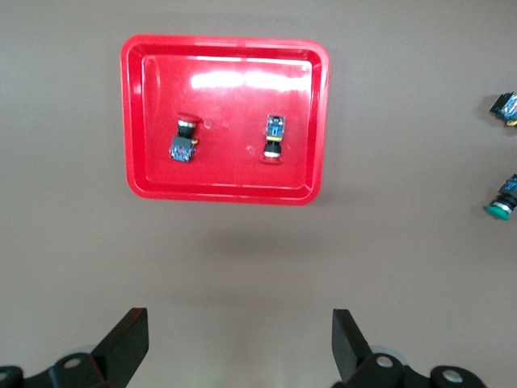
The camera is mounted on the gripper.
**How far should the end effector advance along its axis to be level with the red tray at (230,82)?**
380 millimetres

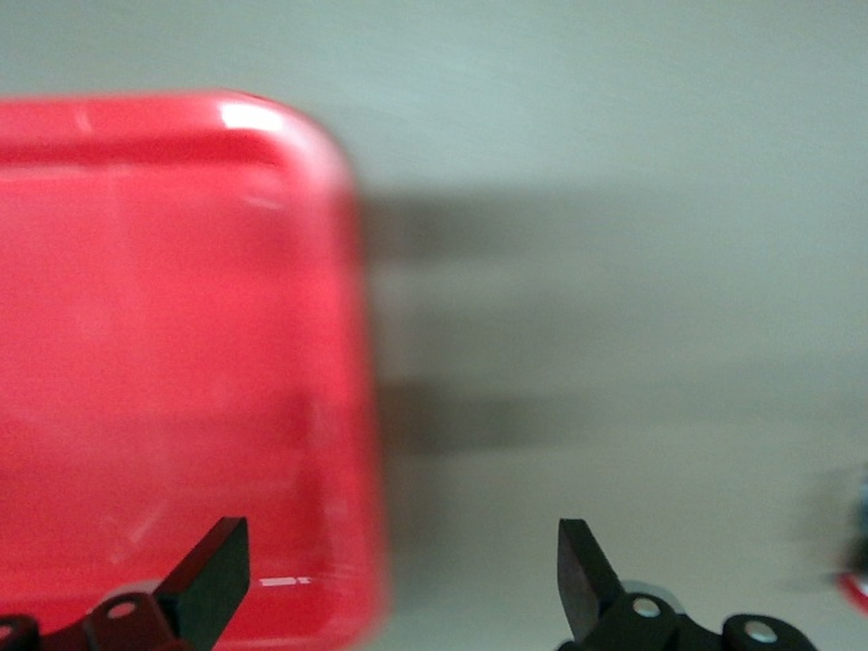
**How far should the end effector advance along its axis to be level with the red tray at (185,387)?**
85 millimetres

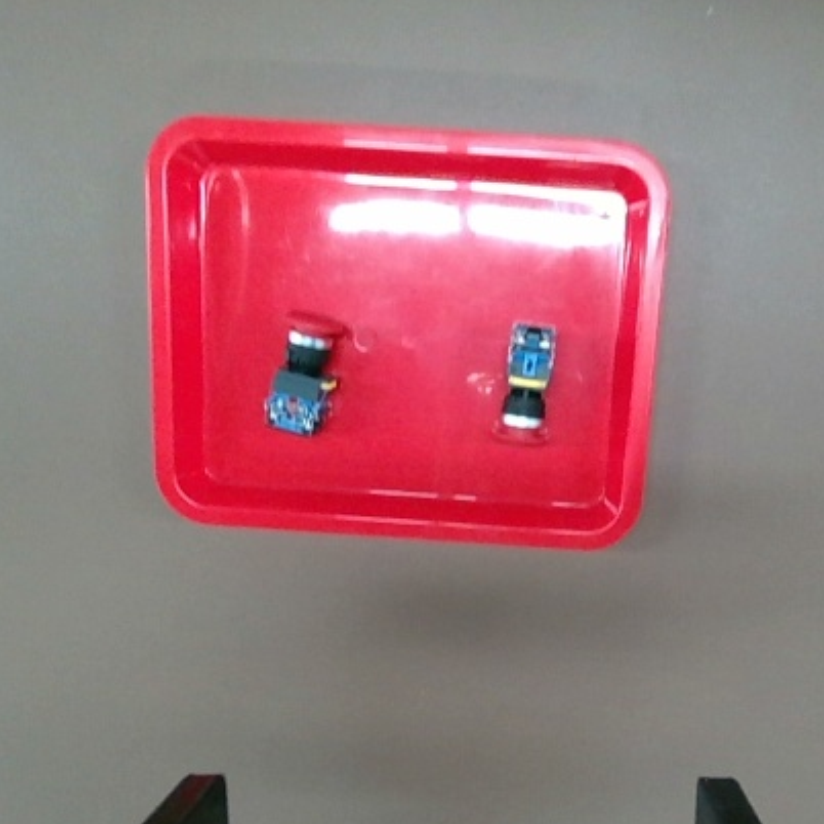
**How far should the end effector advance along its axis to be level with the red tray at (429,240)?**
387 millimetres

